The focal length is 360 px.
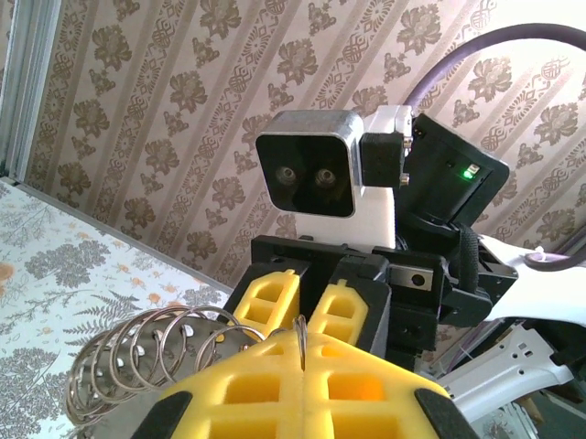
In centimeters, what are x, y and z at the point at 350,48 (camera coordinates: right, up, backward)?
(8.6, 27.4, -56.4)

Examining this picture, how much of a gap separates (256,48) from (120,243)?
16.68 inches

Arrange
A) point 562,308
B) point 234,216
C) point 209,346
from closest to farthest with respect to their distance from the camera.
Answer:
point 209,346 < point 562,308 < point 234,216

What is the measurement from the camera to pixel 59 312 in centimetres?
49.7

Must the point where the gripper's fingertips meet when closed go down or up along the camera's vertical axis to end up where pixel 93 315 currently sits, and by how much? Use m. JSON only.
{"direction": "down", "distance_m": 0.106}

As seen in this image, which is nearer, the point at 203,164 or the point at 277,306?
the point at 277,306

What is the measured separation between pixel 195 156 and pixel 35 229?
0.291 m

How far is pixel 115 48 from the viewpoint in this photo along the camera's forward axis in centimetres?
59.2

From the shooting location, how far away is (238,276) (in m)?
0.777

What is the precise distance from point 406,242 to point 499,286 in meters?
0.094

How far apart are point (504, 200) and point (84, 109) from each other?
789 mm

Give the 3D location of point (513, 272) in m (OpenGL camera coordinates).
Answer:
(0.173, -0.042, -0.282)

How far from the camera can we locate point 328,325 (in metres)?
0.131

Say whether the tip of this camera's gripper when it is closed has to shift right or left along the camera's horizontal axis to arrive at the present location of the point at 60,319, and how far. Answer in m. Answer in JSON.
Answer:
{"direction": "left", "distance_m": 0.328}

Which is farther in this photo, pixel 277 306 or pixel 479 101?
pixel 479 101

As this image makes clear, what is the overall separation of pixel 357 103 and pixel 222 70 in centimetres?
23.4

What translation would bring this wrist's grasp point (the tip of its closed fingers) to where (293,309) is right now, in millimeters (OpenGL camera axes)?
(-3, -4, -58)

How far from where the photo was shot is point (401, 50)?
56.0 cm

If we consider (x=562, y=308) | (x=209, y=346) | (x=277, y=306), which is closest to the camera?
(x=209, y=346)

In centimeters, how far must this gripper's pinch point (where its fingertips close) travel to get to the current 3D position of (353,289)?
5.5

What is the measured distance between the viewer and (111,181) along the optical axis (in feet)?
2.305

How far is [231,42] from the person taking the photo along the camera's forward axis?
0.574m

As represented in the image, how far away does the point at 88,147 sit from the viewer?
675 mm

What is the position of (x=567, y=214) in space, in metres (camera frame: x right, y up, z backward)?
(0.505, 0.011, -0.657)

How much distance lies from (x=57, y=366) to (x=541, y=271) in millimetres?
547

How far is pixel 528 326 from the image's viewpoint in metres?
0.412
